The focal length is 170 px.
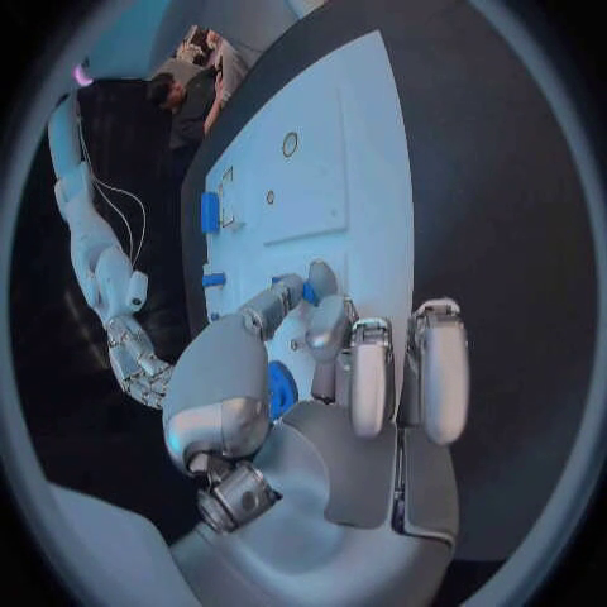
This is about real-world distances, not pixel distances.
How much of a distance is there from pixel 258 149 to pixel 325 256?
0.515 feet

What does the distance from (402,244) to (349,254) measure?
4.2 cm

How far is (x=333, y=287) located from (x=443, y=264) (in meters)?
0.082

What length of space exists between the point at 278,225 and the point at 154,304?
3.329 ft

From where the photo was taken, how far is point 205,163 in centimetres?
32.8

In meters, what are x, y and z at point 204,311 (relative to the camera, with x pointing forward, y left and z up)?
(0.412, 0.271, -0.016)

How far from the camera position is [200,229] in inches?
14.42

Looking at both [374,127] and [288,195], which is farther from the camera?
[288,195]

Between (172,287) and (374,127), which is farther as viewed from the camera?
(172,287)

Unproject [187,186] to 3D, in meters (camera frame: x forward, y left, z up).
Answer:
(0.443, 0.395, 0.316)

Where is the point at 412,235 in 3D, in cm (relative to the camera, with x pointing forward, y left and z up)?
(10.2, -7.4, 3.8)

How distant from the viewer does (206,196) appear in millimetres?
255

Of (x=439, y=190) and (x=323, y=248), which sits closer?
(x=439, y=190)

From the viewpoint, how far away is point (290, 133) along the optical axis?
5.91 inches

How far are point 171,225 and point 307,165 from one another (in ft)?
3.672

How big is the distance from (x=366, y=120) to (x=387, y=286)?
110mm

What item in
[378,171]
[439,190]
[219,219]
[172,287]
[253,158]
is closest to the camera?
[439,190]

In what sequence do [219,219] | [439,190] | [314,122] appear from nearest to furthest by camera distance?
[439,190]
[314,122]
[219,219]

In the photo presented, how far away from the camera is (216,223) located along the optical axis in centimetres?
27.1

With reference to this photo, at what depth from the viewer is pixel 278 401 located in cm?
20.7

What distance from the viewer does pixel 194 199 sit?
394 mm

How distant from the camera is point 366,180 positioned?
11.5 centimetres

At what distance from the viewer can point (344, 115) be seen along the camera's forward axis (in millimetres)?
113
